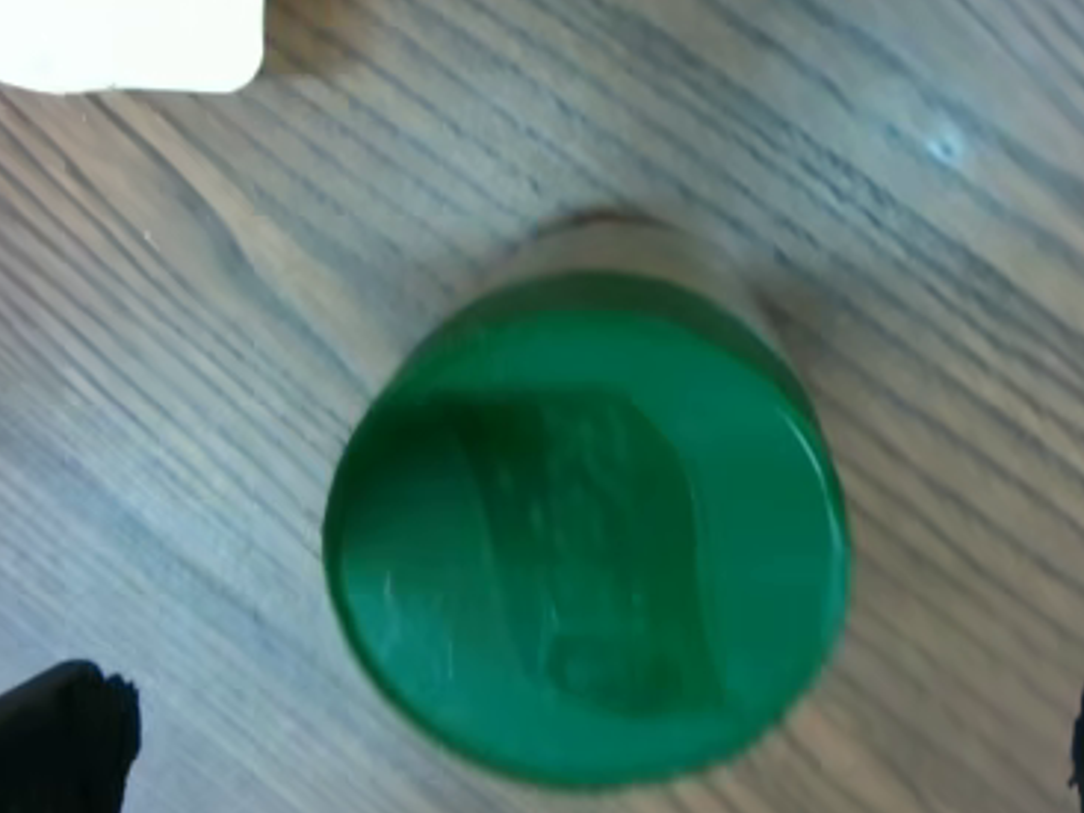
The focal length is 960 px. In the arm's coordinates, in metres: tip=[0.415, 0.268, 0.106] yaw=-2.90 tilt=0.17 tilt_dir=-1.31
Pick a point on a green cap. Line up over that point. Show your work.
Green cap: at (589, 536)
Where the gripper would land: (624, 612)
Error right in the image ≈ -0.004 m
Error up in the image ≈ 0.009 m
Image right, in the arm's axes = (cos(yaw), sin(yaw)) = (cos(-2.90), sin(-2.90)) = (-0.971, -0.239)
Image up, in the arm's axes = (-sin(yaw), cos(yaw)) = (0.239, -0.971)
Move = error right × image right + error up × image up = -0.004 × (-0.971, -0.239) + 0.009 × (0.239, -0.971) = (0.006, -0.008) m
Goal = tip + move = (0.415, 0.268) + (0.006, -0.008) = (0.421, 0.260) m
Length of the move = √(0.006² + (-0.008)²) = 0.010 m
Lined up before moving (within 0.02 m)? 0.010 < 0.02, so yes
